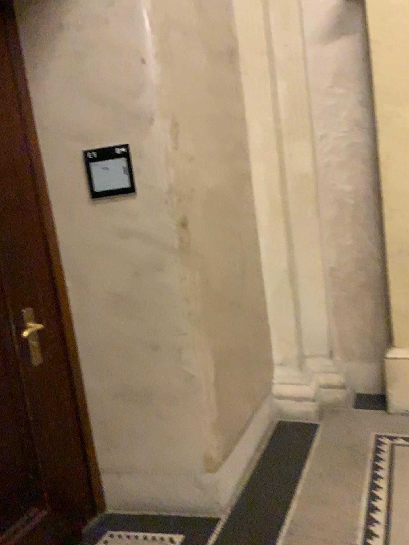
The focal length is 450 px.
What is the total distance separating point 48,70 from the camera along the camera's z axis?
1921 mm

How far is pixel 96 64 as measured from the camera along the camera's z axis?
1.87 meters

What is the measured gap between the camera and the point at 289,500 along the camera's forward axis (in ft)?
6.79

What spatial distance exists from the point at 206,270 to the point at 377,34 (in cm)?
165

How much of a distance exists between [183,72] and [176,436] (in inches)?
65.7

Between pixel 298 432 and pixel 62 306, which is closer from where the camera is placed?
pixel 62 306

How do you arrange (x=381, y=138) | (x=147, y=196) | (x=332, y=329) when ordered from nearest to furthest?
(x=147, y=196) → (x=381, y=138) → (x=332, y=329)

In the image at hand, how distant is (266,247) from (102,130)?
1307mm

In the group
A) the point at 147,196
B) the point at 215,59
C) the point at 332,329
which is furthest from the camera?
the point at 332,329

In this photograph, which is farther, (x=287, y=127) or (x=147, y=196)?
(x=287, y=127)

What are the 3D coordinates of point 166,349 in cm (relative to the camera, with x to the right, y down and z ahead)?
(-17, 37, 202)

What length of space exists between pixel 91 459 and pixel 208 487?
1.90 ft

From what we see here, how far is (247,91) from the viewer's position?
271cm

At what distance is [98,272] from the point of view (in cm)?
203

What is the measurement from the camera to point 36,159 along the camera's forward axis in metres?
1.99

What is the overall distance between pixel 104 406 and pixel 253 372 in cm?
95

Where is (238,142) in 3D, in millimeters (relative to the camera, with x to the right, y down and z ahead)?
(207, -734, 2684)

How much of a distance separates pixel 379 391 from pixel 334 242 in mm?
1018

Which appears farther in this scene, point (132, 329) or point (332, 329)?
point (332, 329)

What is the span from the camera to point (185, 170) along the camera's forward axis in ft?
6.66

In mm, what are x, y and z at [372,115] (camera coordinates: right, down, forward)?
(1016, -911, 2723)

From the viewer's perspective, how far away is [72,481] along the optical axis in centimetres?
209

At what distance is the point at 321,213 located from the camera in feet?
9.91
